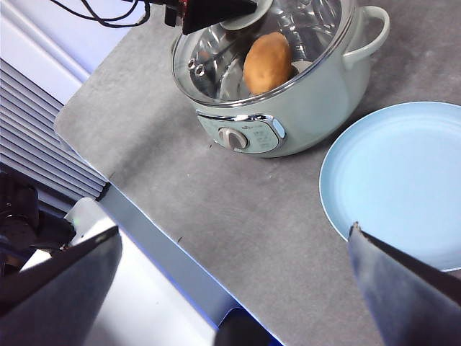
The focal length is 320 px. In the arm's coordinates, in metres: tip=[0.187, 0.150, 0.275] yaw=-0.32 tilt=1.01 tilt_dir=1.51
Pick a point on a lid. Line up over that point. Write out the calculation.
Lid: at (217, 65)
Spot straight below the gripper: (331, 330)
Offset right in the picture: about -0.100 m
Offset up in the picture: about 0.356 m
Picture right, in the arm's axes = (cos(yaw), sin(yaw)) = (cos(-0.32), sin(-0.32)) = (0.949, -0.315)
Picture up, in the arm's axes = (-sin(yaw), cos(yaw)) = (0.315, 0.949)
Move = offset right * picture right + offset up * picture up = -0.100 * (0.949, -0.315) + 0.356 * (0.315, 0.949) = (0.017, 0.369) m
Goal = tip + move = (0.187, 0.150) + (0.017, 0.369) = (0.204, 0.519) m
Length of the move = sqrt(0.017^2 + 0.369^2) = 0.369 m
Already lined up (within 0.02 m)? 0.369 >= 0.02, so no
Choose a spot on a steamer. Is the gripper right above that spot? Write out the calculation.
Steamer: at (288, 108)
Spot straight below the gripper: (331, 330)
Offset right in the picture: about 0.003 m
Offset up in the picture: about 0.206 m
Picture right, in the arm's axes = (cos(yaw), sin(yaw)) = (cos(-0.32), sin(-0.32)) = (0.949, -0.315)
Picture up, in the arm's axes = (-sin(yaw), cos(yaw)) = (0.315, 0.949)
Move = offset right * picture right + offset up * picture up = 0.003 * (0.949, -0.315) + 0.206 * (0.315, 0.949) = (0.068, 0.195) m
Goal = tip + move = (0.187, 0.150) + (0.068, 0.195) = (0.255, 0.345) m
Length of the move = sqrt(0.068^2 + 0.195^2) = 0.207 m
Lined up (within 0.02 m)? 0.207 >= 0.02, so no
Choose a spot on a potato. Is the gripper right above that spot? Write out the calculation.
Potato: at (268, 60)
Spot straight below the gripper: (331, 330)
Offset right in the picture: about -0.016 m
Offset up in the picture: about 0.298 m
Picture right, in the arm's axes = (cos(yaw), sin(yaw)) = (cos(-0.32), sin(-0.32)) = (0.949, -0.315)
Picture up, in the arm's axes = (-sin(yaw), cos(yaw)) = (0.315, 0.949)
Move = offset right * picture right + offset up * picture up = -0.016 * (0.949, -0.315) + 0.298 * (0.315, 0.949) = (0.079, 0.288) m
Goal = tip + move = (0.187, 0.150) + (0.079, 0.288) = (0.266, 0.438) m
Length of the move = sqrt(0.079^2 + 0.288^2) = 0.299 m
Lined up (within 0.02 m)? 0.299 >= 0.02, so no
